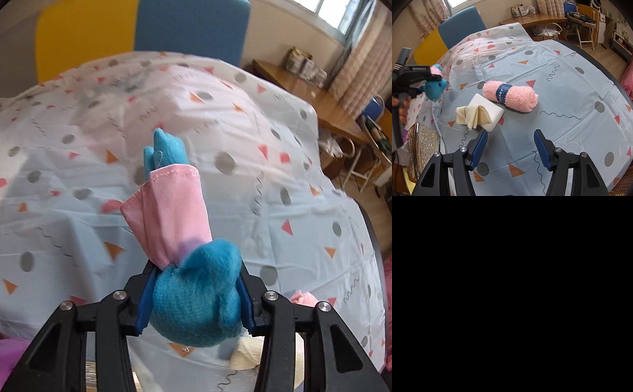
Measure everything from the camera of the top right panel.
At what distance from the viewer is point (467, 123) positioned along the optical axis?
162 millimetres

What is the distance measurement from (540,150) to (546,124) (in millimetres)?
97

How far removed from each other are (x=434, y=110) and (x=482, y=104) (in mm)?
239

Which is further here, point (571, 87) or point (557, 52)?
point (557, 52)

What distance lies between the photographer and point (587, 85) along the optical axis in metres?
0.185

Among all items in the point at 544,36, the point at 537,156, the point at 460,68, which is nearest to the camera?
the point at 537,156

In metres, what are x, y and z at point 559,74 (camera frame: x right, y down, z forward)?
(0.126, -0.066, 0.228)

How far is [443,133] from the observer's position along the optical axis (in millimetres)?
222

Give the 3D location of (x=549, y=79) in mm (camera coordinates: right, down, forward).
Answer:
(94, -47, 227)

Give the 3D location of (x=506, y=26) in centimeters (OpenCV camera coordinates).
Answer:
(-3.5, -46.8, 49.5)

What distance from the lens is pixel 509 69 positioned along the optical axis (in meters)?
0.289

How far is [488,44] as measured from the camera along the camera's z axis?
0.388 metres

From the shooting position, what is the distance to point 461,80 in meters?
0.312

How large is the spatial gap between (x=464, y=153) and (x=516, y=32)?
0.641 metres

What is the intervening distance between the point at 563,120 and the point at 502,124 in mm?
129

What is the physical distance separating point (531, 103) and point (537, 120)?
0.035 m

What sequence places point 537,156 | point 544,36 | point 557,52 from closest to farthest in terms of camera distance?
point 537,156 → point 557,52 → point 544,36

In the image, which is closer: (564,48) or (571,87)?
(571,87)

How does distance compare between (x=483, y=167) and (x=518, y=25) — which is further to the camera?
(x=518, y=25)

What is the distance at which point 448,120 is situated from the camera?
24.7 cm

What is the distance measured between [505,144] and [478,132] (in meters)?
0.075

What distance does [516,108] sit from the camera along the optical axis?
0.187m

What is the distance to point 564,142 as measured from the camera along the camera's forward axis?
0.139m
